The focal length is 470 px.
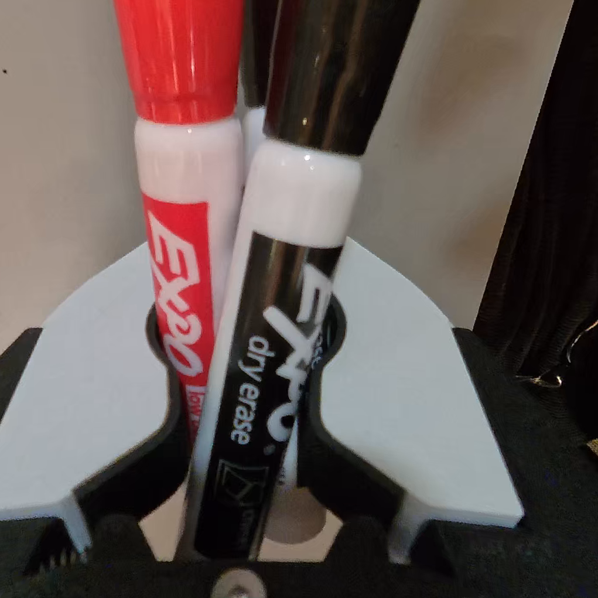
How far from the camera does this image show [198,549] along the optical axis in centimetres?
9.2

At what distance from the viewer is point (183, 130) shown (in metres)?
0.065

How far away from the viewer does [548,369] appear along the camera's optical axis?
291 mm

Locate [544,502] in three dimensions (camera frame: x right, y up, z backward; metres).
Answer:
(0.032, -0.027, -0.069)

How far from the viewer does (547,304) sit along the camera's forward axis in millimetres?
265

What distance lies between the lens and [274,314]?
72 millimetres

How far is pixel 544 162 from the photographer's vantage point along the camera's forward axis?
0.764 ft

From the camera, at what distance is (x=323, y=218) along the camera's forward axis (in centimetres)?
6.7

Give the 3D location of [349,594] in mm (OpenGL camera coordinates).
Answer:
(5, -31, -53)

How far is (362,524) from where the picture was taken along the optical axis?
6.3 centimetres

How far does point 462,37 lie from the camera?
0.135 m
